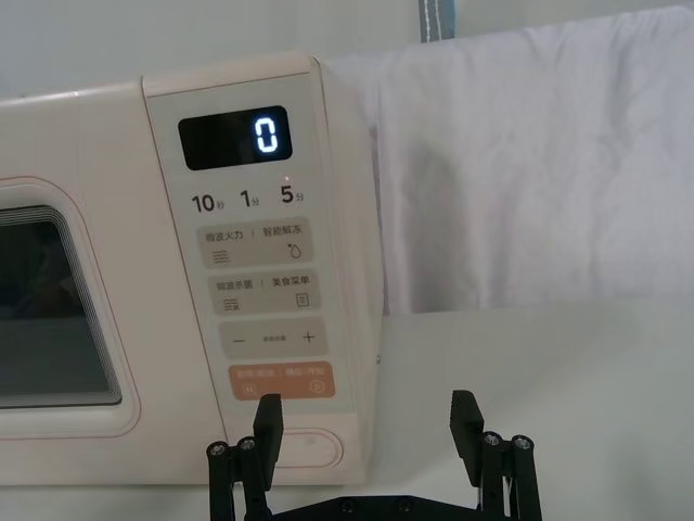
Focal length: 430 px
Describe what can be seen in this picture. A cream-coloured microwave with a control panel sits on a pale surface beside a hanging white cloth, with a black gripper at the bottom of the view.
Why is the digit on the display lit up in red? The digit on the display isn't red; it is lit up in white.
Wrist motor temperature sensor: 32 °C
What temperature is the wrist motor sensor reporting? 32 °C
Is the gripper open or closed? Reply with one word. Open
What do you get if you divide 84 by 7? Dividing 84 by 7 gives 12.
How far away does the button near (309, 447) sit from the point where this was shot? 0.248 m
